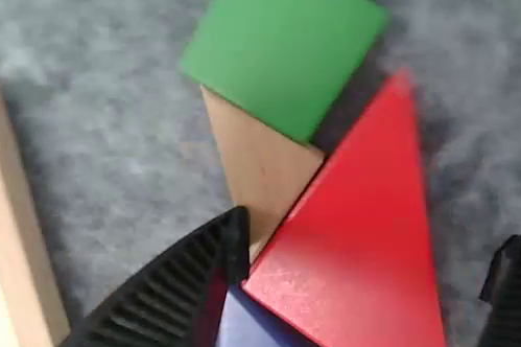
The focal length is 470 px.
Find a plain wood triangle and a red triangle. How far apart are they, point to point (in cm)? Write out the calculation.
Plain wood triangle: pixel (260, 165), depth ≈ 11.8 cm
Red triangle: pixel (359, 214), depth ≈ 11.1 cm
Difference in the image plane ≈ 2.6 cm
Depth difference = 11.8 - 11.1 = 0.7 cm
Straight-line distance = sqrt(difference in the image plane^2 + depth difference^2) = sqrt(2.6^2 + 0.7^2) = 2.7 cm
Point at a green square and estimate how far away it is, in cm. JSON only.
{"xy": [282, 36], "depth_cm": 10.6}
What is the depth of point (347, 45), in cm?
10.5
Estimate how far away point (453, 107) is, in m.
0.11
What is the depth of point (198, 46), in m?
0.11
